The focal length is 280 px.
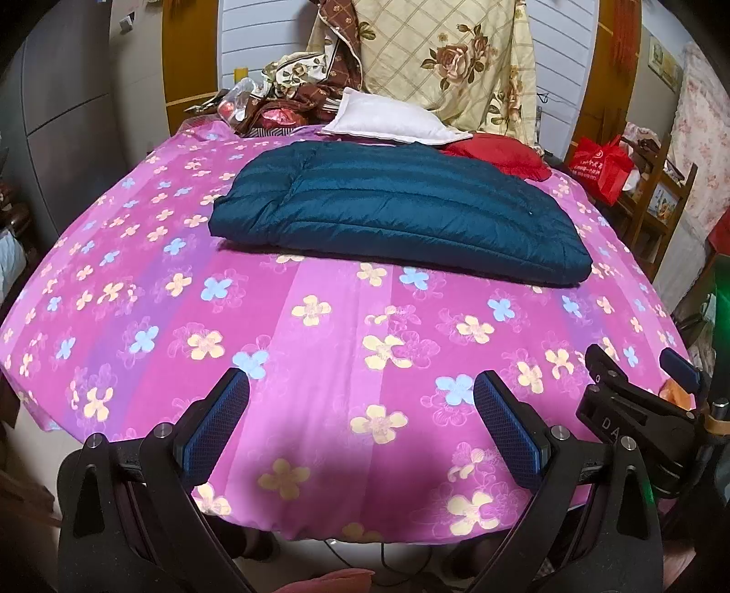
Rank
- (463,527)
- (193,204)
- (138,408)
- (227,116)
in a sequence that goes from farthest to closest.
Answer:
1. (227,116)
2. (193,204)
3. (138,408)
4. (463,527)

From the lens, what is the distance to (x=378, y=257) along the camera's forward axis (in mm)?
362

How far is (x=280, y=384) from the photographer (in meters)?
0.234

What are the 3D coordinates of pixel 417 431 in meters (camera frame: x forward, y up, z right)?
(0.215, -0.112, 0.047)

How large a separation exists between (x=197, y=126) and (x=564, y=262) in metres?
1.151

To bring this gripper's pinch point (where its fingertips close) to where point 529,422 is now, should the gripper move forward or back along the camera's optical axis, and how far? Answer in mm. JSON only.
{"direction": "back", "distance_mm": 56}

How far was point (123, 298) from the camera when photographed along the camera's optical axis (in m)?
0.276

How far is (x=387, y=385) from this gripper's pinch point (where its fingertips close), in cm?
12.3

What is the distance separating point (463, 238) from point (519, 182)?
0.894 ft

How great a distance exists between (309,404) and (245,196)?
0.255 meters

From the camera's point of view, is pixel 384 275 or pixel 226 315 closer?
pixel 226 315

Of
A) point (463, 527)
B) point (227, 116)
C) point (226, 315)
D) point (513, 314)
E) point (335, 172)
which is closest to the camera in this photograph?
point (463, 527)

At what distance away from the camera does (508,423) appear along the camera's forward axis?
3.21 inches

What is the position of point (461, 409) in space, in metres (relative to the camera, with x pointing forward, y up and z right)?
(0.230, -0.101, 0.091)

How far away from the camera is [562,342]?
0.952ft

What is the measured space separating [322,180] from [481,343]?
27.6 cm

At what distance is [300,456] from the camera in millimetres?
193

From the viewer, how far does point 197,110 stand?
0.784 meters

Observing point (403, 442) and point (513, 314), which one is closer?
point (403, 442)

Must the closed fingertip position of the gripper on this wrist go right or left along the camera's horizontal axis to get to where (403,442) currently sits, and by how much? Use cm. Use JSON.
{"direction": "right", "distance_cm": 3.4}

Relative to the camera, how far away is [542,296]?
0.345m

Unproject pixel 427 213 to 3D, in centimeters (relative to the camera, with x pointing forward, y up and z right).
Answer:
(31.6, 10.1, 7.8)

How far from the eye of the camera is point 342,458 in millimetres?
195

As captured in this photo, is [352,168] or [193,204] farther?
[193,204]

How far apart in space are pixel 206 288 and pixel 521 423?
33.3cm

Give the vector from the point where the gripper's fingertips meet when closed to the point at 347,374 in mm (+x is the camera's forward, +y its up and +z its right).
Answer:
(117, -33, -13)

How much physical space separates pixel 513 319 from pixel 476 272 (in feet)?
0.281
